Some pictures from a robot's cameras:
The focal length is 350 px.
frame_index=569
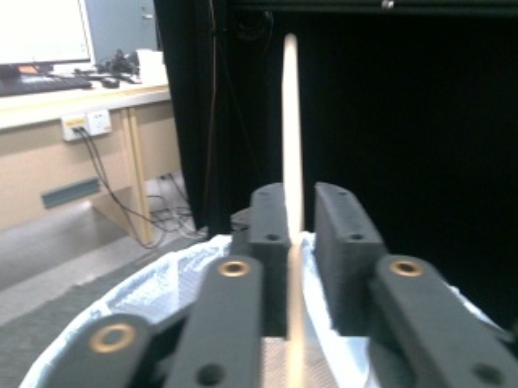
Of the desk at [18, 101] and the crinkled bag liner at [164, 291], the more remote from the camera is the desk.
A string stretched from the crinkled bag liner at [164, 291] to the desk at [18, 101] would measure 1.30 m.
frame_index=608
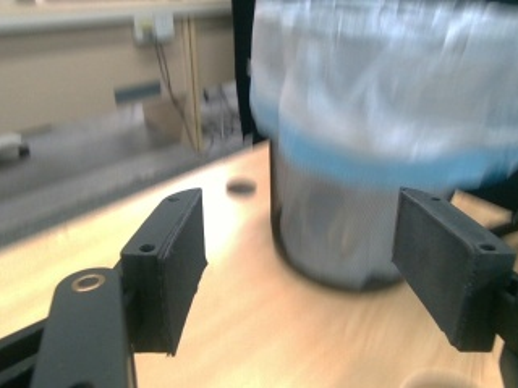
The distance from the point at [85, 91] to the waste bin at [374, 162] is 1.44 m.
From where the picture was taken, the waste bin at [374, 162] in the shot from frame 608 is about 0.24 m away.
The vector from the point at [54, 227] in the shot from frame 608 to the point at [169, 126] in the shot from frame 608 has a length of 0.87 m.
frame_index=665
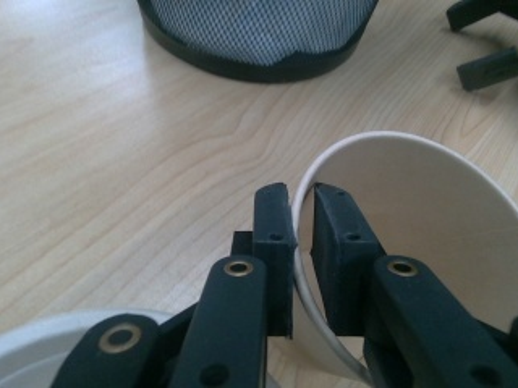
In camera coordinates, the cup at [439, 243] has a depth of 0.15 m.
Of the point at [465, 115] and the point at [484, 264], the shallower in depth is the point at [484, 264].
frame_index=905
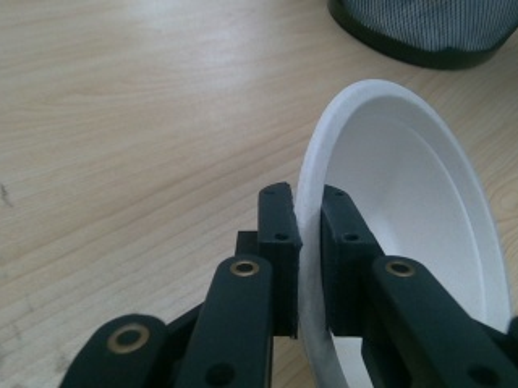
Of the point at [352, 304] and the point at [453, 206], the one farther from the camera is the point at [453, 206].
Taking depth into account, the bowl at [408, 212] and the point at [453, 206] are 0.02 m apart.
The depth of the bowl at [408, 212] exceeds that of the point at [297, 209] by 0.09 m.
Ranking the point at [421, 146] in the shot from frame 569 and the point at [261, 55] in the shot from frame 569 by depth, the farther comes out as the point at [261, 55] in the shot from frame 569.
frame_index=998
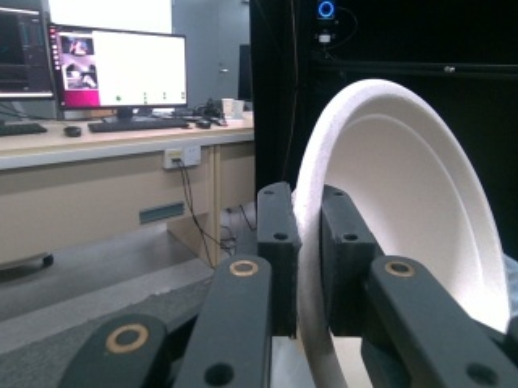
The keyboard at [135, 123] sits 1.64 m from the camera.
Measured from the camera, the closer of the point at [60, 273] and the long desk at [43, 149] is the long desk at [43, 149].
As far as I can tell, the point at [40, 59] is 1.49 m from the camera.
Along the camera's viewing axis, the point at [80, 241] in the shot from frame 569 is 1.74 m out.
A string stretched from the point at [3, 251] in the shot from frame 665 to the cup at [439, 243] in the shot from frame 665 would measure 0.20 m.
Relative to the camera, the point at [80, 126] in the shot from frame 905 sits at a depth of 0.23 m.
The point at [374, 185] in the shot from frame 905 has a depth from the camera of 0.18 m.
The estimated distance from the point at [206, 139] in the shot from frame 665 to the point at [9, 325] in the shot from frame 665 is 0.14 m.
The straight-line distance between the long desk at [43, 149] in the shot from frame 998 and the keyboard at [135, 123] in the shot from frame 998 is 0.47 m.
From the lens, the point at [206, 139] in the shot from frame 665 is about 0.22 m away.
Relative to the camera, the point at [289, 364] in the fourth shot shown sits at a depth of 0.16 m.
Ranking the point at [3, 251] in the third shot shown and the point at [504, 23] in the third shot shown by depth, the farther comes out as the point at [504, 23] in the third shot shown.
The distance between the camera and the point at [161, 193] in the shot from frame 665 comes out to 0.19 m.
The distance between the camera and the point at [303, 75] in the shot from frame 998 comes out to 1.40 m.
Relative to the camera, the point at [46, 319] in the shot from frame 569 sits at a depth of 1.29 m.
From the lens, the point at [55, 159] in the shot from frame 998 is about 1.27 m away.
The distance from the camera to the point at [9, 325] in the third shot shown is 0.15 m.
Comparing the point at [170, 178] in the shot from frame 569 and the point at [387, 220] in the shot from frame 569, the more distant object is the point at [170, 178] in the shot from frame 569.
